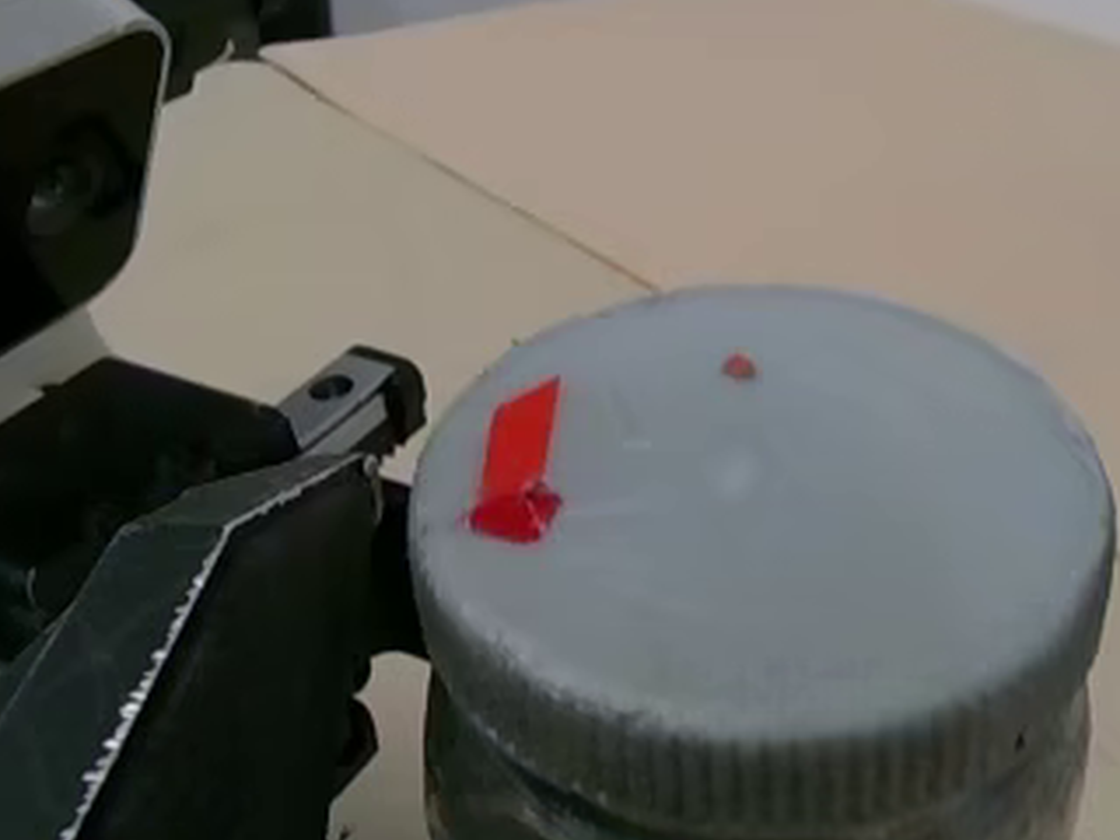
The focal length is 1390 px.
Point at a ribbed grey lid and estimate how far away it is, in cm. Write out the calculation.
Position in the image: (803, 582)
Endpoints: (414, 558), (1111, 558)
Apparent size = 1111 - 414 = 697 px
Actual size ≈ 4.9 cm
Depth = focal length · actual size / apparent size = 1390 · 4.9 / 697 = 9.8 cm
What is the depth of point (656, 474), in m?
0.100
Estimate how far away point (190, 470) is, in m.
0.159
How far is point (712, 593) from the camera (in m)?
0.090
